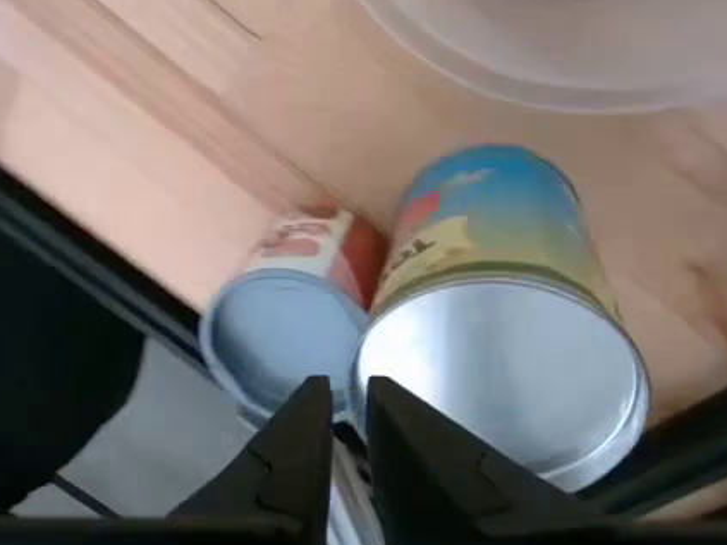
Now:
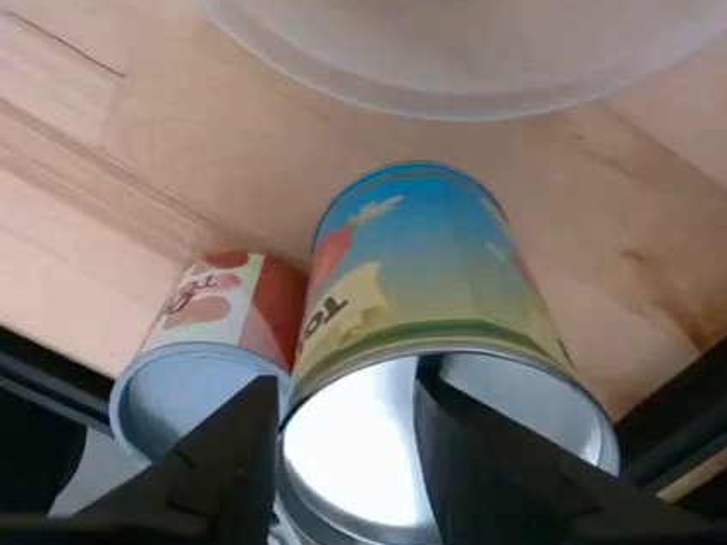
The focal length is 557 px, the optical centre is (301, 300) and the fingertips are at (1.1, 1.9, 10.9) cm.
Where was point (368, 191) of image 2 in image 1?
[461, 162]
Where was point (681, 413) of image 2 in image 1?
[713, 427]
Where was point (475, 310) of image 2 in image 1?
[546, 260]
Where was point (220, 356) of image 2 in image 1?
[307, 288]
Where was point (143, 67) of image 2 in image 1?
[278, 31]
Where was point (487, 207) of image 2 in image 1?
[566, 192]
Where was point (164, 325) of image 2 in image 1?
[261, 255]
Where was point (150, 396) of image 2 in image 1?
[240, 315]
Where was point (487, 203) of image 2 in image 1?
[566, 189]
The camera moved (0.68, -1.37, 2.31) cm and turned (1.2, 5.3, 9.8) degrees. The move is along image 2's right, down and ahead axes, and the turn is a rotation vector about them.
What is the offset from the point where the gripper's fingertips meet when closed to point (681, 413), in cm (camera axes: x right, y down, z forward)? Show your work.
Same point in image 1: (713, 427)
Lens distortion: small
Corrected for the turn = (713, 427) rotated by (-1.2, -5.3, -9.8) degrees = (655, 367)
Shift in y = 367 - 413 = -46 px
Pixels from centre = 367 - 300 = 67 px
Depth = (focal length * move down - pixels from centre * move ahead) / shift = (557 * (-1.37) - 67 * 2.31) / (-46) = (-763.09 - 154.77) / (-46) = -917.86 / (-46) = 20.0 cm
Right of the camera: about 13.8 cm
Down from the camera: about 4.1 cm
From the fingertips = (right, down, depth) - fingertips = (13.8, 4.1, 20.0) - (1.1, 1.9, 10.9) = (12.7, 2.2, 9.1) cm
Would closing now pinch that exact spot? no
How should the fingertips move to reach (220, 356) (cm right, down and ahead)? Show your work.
Same point in image 1: (307, 288)
Lens distortion: small
Corrected for the turn = (307, 288) rotated by (-1.2, -5.3, -9.8) degrees = (254, 303)
Shift in y = 303 - 356 = -53 px
Pixels from centre = 303 - 300 = 3 px
Depth = (focal length * move down - pixels from centre * move ahead) / shift = (557 * (-1.37) - 3 * 2.31) / (-53) = (-763.09 - 6.93) / (-53) = -770.02 / (-53) = 14.5 cm
Right of the camera = (x - centre x) * depth / focal length = (220 - 301) * 14.5 / 557 = -2.1 cm
Down from the camera = (y - centre y) * depth / focal length = (356 - 300) * 14.5 / 557 = 1.5 cm
From the fingertips = (right, down, depth) - fingertips = (-2.1, 1.5, 14.5) - (1.1, 1.9, 10.9) = (-3.2, -0.4, 3.6) cm
Would closing now pinch that exact spot? no
